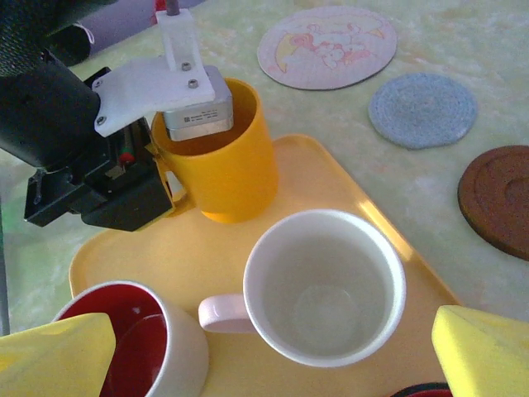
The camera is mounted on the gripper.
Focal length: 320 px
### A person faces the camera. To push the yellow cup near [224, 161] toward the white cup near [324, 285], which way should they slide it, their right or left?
left

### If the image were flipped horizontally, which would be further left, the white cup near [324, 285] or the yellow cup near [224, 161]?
the white cup

